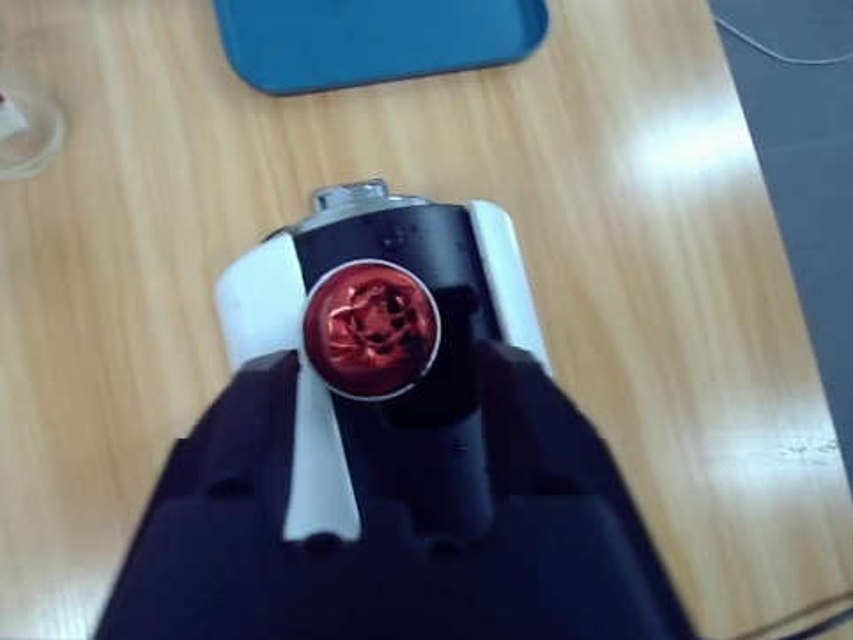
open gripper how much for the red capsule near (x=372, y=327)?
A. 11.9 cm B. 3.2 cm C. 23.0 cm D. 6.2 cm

B

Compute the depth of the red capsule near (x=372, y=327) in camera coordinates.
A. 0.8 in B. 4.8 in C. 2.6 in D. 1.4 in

B

